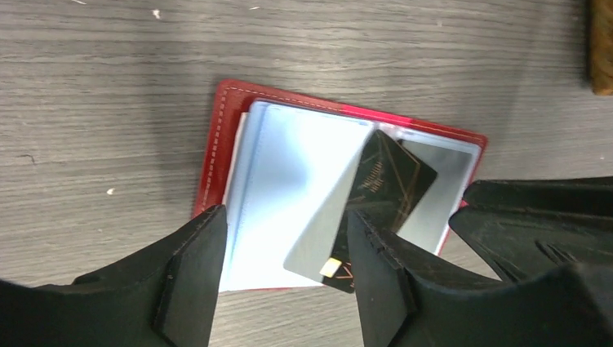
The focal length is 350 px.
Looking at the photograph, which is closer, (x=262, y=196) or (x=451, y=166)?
(x=262, y=196)

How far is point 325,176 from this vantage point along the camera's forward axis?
174 millimetres

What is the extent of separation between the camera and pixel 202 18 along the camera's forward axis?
13.1 cm

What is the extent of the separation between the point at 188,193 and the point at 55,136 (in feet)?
0.180

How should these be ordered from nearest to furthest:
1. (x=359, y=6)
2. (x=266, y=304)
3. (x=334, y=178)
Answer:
1. (x=359, y=6)
2. (x=334, y=178)
3. (x=266, y=304)

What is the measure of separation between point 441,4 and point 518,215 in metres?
0.103

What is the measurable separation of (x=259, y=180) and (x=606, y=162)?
276 millimetres

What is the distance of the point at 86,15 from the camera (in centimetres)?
11.7

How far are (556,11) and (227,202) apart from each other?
0.676 ft

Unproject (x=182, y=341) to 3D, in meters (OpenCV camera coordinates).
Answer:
(-0.030, 0.041, 0.085)

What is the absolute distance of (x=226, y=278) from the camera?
0.177m

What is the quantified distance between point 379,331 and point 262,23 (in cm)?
11.8

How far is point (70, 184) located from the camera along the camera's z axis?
0.135m

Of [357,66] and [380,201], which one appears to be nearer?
[357,66]

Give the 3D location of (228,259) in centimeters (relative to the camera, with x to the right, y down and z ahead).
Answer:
(-3.8, 4.2, 17.2)

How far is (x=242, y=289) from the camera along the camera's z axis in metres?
0.185

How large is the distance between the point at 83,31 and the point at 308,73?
0.287 ft

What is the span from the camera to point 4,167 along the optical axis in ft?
0.407

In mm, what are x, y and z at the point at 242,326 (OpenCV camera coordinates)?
(-37, 88, 200)

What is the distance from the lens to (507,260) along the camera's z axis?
0.162 metres

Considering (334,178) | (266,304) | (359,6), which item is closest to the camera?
(359,6)

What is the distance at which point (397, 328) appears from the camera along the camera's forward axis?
7.7cm

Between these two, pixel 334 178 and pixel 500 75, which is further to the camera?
pixel 500 75
